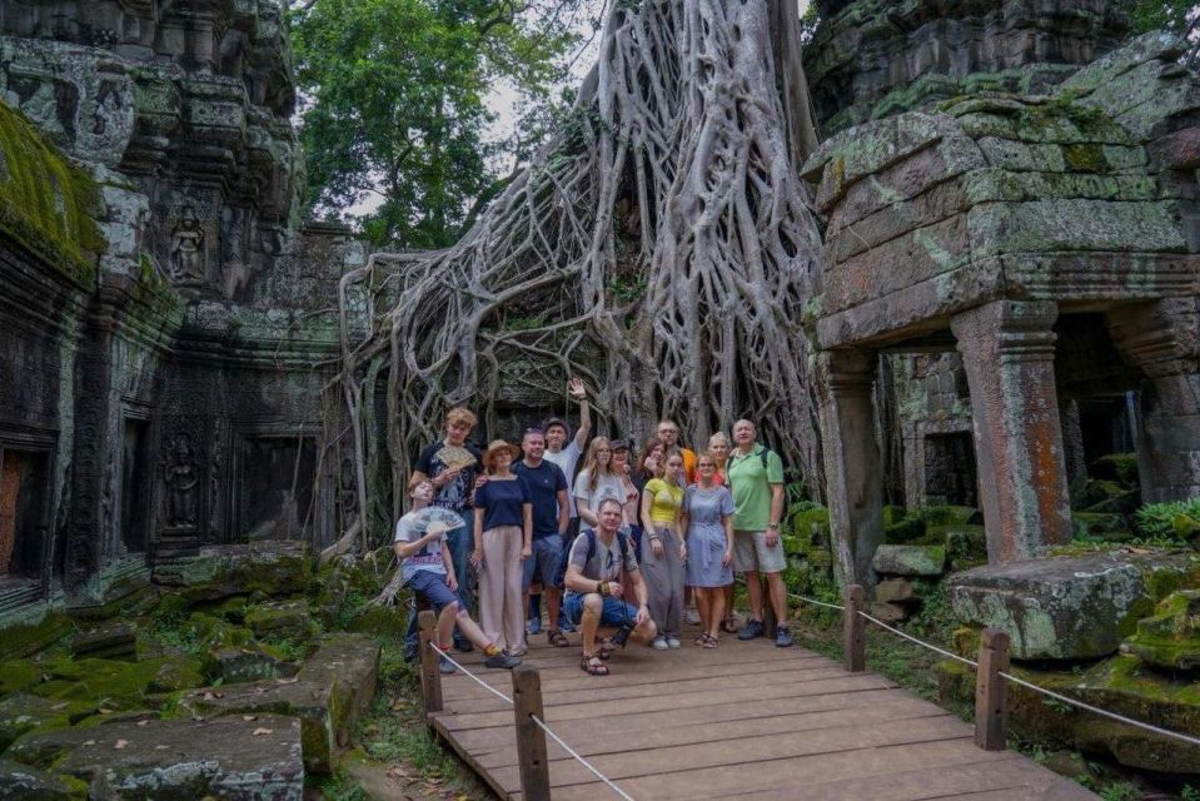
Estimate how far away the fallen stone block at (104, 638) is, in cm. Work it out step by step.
Endpoints: (72, 642), (136, 642)
Physical size ≈ 31.3 cm
Size in pixels = 136 − 72 = 64 px
Focal length ≈ 920 px
Distance = focal length × physical size ÷ size in pixels = 920 × 31.3 ÷ 64 = 449.9 cm
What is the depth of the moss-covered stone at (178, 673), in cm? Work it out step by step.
Endpoints: (146, 684), (203, 674)
Physical size ≈ 24.3 cm
Size in pixels = √((203 − 146)² + (684 − 674)²) = 58 px
Distance = focal length × physical size ÷ size in pixels = 920 × 24.3 ÷ 58 = 385.4 cm
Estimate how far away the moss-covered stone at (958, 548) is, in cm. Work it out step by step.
Endpoints: (940, 543), (985, 543)
Physical size ≈ 27.0 cm
Size in pixels = 985 − 940 = 45 px
Distance = focal length × physical size ÷ size in pixels = 920 × 27.0 ÷ 45 = 552.0 cm
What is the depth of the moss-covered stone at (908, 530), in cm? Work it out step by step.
Endpoints: (885, 530), (926, 530)
Physical size ≈ 27.0 cm
Size in pixels = 926 − 885 = 41 px
Distance = focal length × physical size ÷ size in pixels = 920 × 27.0 ÷ 41 = 605.9 cm
